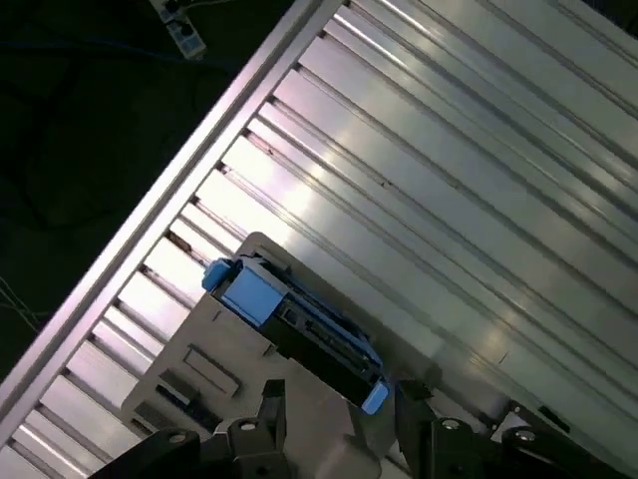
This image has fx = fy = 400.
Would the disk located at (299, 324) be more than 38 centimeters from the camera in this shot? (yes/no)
no
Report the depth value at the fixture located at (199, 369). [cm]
34.7 centimeters
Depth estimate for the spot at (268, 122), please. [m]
0.376 meters
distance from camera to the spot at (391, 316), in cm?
36.6 centimeters
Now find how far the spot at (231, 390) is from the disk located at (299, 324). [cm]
17.0 centimeters
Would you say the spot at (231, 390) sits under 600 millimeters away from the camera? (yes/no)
yes
